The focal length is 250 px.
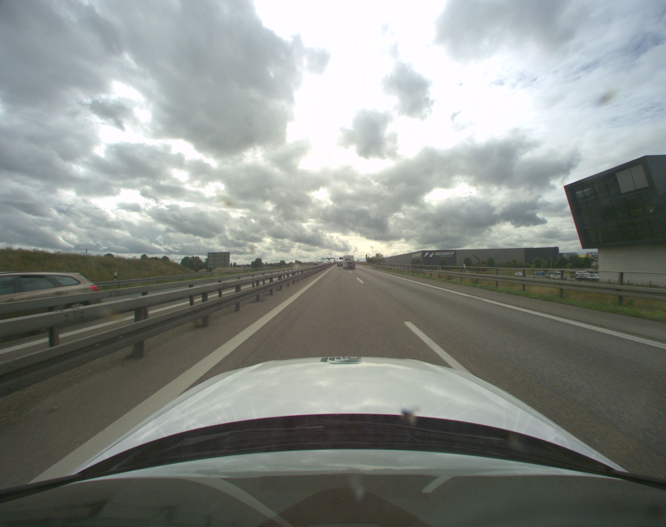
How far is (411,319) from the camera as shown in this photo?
21.3 ft

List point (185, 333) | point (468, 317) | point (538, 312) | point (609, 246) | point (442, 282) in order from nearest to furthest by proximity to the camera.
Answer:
point (185, 333) < point (468, 317) < point (538, 312) < point (442, 282) < point (609, 246)

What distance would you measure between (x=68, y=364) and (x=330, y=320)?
4739 millimetres

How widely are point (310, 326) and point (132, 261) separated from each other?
156 ft

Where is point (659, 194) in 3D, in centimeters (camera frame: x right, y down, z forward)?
(5820, -1201, 4505)

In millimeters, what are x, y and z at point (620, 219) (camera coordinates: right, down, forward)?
(60106, -8996, 52909)

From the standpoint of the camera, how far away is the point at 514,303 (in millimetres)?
8712

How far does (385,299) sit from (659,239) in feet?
227

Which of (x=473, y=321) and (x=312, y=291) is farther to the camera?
(x=312, y=291)

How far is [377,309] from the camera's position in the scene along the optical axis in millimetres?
7928

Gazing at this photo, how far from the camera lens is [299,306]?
28.5 ft

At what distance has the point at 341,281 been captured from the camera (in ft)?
64.6

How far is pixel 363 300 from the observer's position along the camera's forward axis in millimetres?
9738

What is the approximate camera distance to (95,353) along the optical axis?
10.2ft

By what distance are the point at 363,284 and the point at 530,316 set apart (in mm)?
10185

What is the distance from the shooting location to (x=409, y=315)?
710cm

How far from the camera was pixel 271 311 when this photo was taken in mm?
7867

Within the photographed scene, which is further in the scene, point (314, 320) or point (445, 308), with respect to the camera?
point (445, 308)

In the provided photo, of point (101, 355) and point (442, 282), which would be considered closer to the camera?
point (101, 355)

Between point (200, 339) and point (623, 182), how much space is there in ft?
254

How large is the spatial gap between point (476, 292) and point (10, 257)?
40478 mm

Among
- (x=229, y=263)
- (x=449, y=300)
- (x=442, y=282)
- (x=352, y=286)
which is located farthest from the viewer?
(x=229, y=263)

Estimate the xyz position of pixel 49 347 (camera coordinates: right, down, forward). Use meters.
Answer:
(-5.53, 1.61, 4.78)
